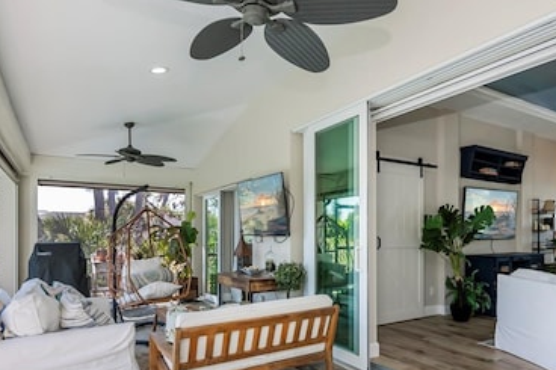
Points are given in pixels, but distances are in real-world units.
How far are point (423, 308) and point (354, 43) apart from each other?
3.75 metres

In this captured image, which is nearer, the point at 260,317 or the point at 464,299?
the point at 260,317

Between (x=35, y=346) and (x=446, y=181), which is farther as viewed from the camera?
(x=446, y=181)

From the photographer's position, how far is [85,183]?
7431 mm

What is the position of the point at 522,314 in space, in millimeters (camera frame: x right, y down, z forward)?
(2434, 1296, 3500)

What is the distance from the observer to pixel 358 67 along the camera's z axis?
12.5ft

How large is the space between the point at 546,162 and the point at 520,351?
4.96 metres

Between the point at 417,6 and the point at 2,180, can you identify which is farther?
the point at 2,180

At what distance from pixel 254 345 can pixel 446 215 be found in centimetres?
349

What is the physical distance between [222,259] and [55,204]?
135 inches

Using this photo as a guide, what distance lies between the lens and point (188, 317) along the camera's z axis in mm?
2551

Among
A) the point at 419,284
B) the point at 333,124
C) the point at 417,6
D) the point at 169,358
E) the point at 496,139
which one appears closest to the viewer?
the point at 169,358

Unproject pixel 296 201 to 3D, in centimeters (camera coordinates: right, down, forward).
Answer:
(25, 23, 465)

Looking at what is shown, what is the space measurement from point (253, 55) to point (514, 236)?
523 cm

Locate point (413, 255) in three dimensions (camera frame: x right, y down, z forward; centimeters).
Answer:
(197, 105, 533)

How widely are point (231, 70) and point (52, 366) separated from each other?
3.47 meters

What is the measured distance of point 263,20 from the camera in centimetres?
224

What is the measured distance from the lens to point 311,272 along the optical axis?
440cm

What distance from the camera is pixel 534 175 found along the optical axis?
6811mm

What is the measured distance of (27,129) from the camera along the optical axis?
582 cm

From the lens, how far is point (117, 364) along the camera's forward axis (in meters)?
2.87

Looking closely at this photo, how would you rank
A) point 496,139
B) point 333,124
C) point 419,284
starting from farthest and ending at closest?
1. point 496,139
2. point 419,284
3. point 333,124

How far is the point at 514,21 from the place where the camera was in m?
2.40
